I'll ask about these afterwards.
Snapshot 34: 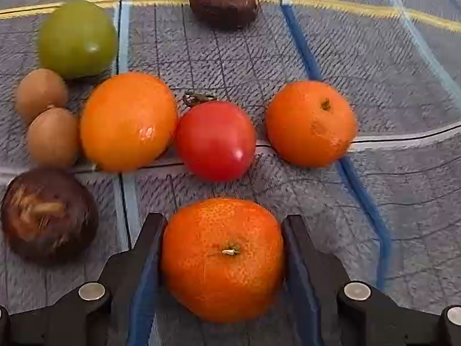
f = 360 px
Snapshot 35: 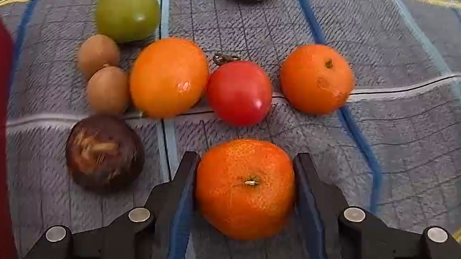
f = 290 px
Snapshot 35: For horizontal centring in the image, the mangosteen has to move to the right.
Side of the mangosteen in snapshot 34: left.
